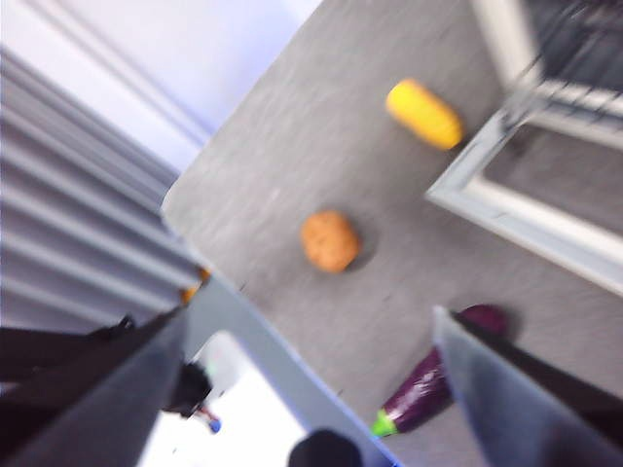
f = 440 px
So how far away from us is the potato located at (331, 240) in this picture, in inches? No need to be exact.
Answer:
20 in
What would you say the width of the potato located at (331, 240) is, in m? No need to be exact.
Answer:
0.08 m
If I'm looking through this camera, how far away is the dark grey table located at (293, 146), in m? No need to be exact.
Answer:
0.71 m
